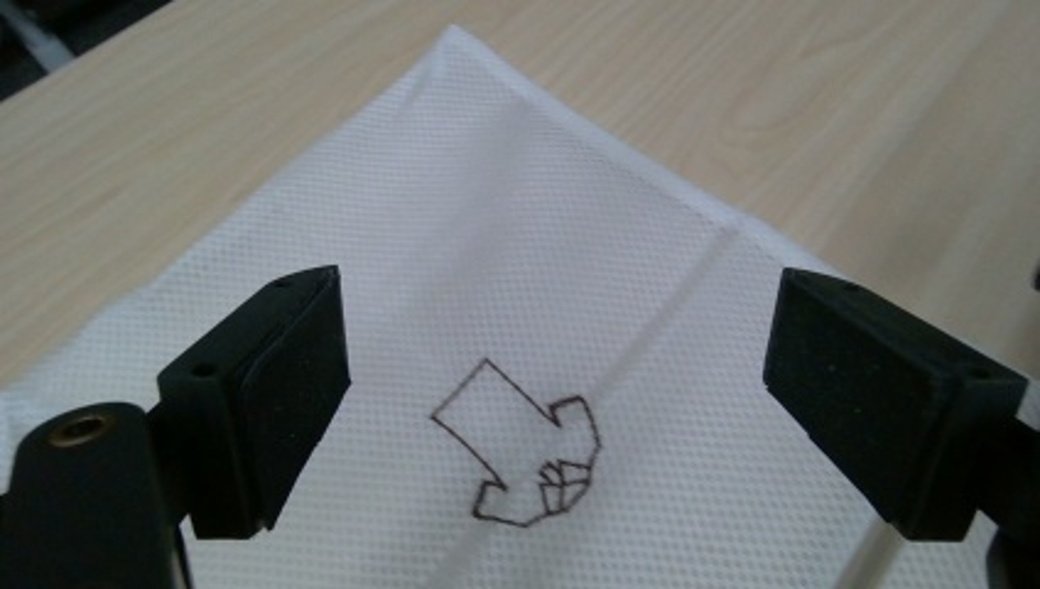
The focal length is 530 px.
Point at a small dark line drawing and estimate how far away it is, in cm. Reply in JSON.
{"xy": [523, 447], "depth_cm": 21.4}
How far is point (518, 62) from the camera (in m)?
0.310
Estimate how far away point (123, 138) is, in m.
0.296
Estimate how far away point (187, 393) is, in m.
0.065
